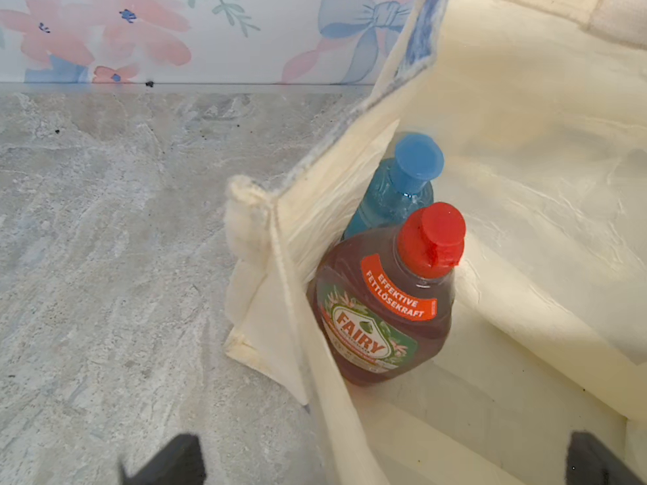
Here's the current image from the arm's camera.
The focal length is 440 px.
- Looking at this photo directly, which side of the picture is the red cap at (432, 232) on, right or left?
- right
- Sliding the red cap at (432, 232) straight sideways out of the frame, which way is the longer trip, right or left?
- left
